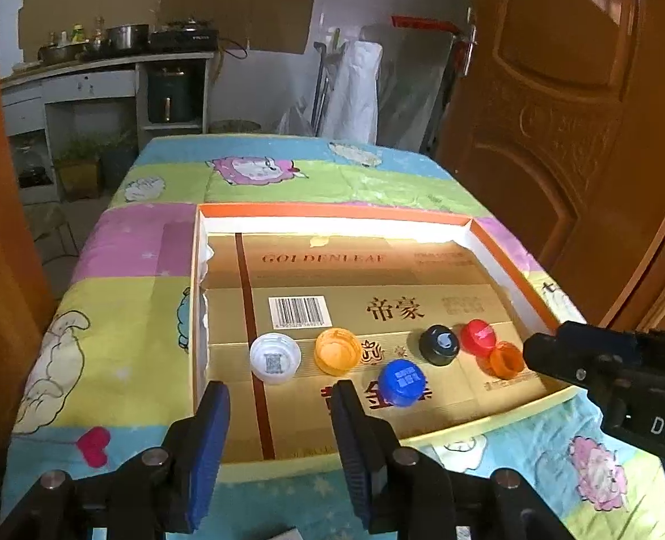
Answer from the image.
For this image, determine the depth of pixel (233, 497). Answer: 5.6 inches
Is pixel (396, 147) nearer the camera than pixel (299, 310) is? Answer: no
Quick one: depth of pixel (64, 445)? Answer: 5.1 inches
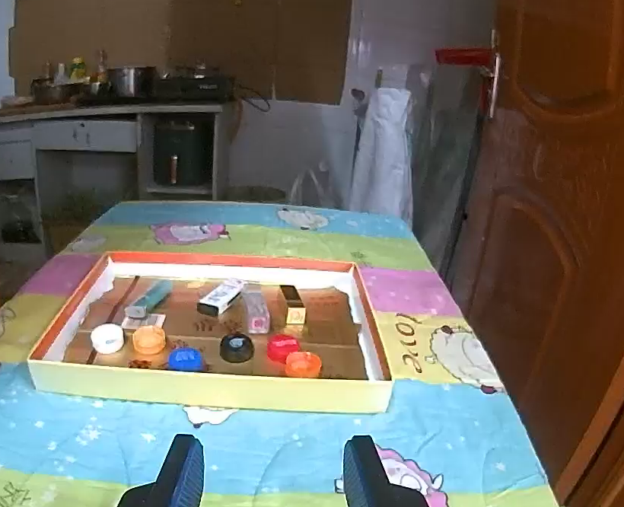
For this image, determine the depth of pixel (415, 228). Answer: 74.8 inches
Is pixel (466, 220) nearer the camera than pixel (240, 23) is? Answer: yes
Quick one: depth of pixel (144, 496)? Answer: 3.3 inches
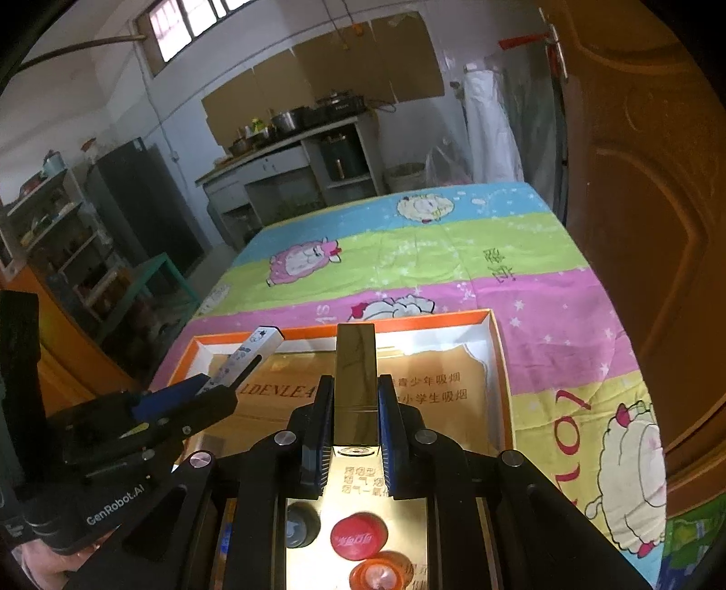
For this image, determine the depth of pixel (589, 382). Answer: 5.8 inches
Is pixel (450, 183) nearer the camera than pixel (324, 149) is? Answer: yes
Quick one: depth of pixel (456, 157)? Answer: 48.0 inches
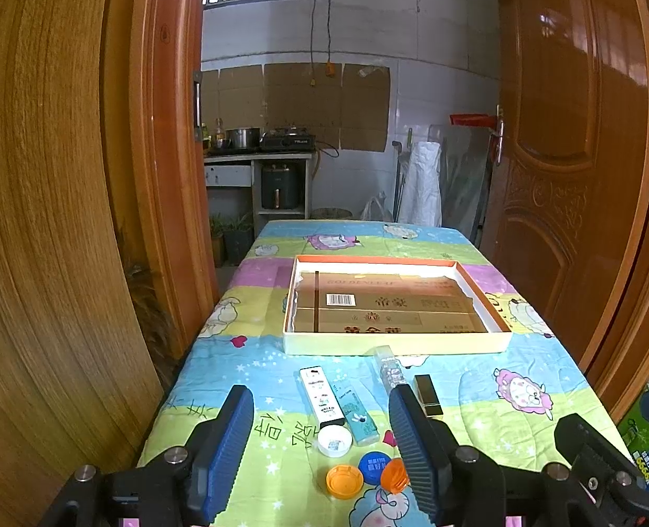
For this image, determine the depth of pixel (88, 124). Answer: 7.5 inches
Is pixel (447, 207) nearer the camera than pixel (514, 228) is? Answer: no
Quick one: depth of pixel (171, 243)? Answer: 14.1 inches
